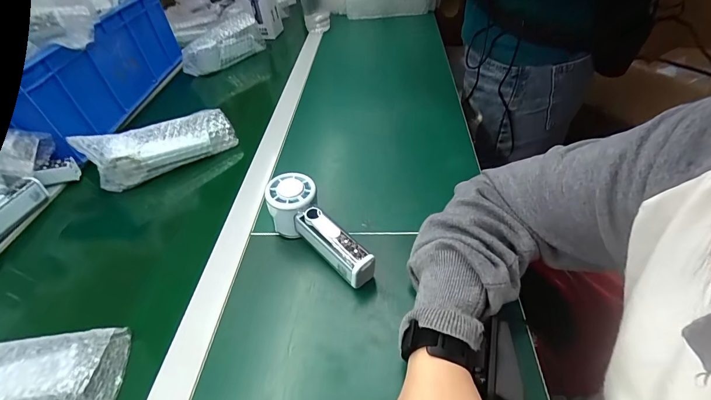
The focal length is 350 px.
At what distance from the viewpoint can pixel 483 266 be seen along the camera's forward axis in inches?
11.63

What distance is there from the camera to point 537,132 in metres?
0.625

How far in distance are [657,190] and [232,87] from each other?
0.889 meters

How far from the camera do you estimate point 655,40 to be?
1.862 feet

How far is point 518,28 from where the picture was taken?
1.652 feet

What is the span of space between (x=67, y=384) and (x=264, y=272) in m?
0.185

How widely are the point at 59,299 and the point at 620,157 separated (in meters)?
0.747

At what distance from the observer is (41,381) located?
0.273 meters

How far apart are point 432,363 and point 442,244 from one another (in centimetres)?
10.6

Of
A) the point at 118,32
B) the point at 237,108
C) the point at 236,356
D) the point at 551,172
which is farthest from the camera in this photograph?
the point at 237,108

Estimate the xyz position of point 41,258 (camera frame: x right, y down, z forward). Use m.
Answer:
(-0.473, 0.088, 0.531)

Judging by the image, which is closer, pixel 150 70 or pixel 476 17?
pixel 476 17

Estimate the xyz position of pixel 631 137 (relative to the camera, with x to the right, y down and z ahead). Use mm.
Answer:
(195, -44, 249)

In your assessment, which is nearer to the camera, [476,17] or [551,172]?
[551,172]

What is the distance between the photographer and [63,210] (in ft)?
1.852

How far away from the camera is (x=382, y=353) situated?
322 millimetres

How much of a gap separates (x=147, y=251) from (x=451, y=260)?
696 mm

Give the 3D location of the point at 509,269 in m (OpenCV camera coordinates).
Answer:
(0.135, 0.061, 0.309)

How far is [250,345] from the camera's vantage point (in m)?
0.357

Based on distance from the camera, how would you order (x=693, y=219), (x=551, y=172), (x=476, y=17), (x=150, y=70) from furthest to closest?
1. (x=150, y=70)
2. (x=476, y=17)
3. (x=551, y=172)
4. (x=693, y=219)

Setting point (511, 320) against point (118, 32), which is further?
point (118, 32)

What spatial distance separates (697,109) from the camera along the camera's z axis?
0.215 m

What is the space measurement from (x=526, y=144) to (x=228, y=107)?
2.364 ft
